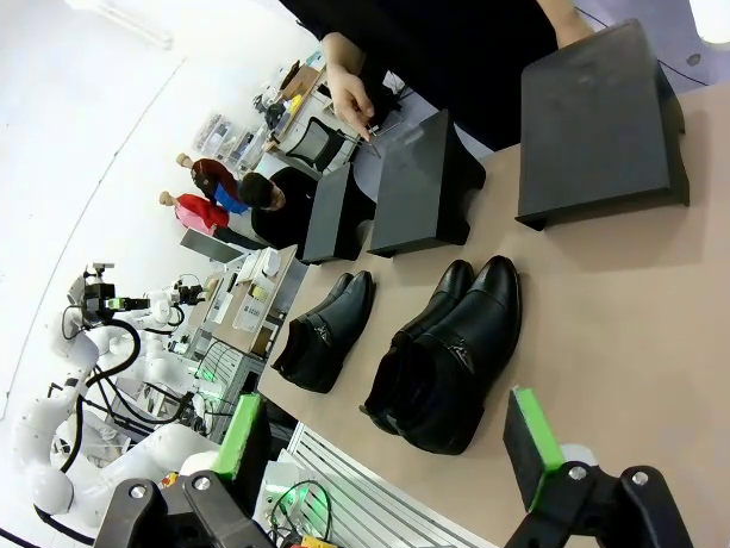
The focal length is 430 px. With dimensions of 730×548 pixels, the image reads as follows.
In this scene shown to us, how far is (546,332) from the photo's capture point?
1.577 feet

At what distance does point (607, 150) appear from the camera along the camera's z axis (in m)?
0.419

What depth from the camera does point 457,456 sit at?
499mm

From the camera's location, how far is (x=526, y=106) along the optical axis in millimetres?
545

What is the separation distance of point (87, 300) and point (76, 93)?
4771mm

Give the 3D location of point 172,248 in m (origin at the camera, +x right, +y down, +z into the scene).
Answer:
(-2.252, -0.308, 4.699)

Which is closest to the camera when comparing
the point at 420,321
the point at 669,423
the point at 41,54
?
the point at 669,423

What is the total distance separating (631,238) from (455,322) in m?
0.236

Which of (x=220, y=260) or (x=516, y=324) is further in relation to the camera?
(x=220, y=260)

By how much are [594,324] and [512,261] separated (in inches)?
7.25

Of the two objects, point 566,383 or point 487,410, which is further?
point 487,410

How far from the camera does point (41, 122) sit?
376.9 centimetres

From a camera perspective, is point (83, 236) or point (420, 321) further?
point (83, 236)

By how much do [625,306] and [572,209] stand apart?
0.435 feet

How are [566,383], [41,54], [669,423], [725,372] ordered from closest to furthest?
[725,372], [669,423], [566,383], [41,54]

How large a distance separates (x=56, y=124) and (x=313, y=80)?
10.226 ft

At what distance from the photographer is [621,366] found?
0.376m

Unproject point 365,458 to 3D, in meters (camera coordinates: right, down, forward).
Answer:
(-0.001, 0.294, 0.647)

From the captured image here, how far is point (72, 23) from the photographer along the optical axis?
12.722 feet

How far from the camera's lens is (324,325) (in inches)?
33.12

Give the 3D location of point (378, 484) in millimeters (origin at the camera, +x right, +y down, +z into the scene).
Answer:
(25, 421, 795)

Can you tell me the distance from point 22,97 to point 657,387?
584.4cm

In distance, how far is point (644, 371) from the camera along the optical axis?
1.149 feet
